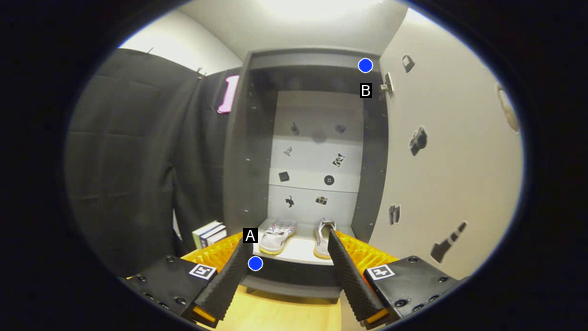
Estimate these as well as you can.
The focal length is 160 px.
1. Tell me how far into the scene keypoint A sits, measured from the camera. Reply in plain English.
Somewhere near 0.481 m.
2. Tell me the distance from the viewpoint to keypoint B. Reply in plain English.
About 0.297 m from the camera.
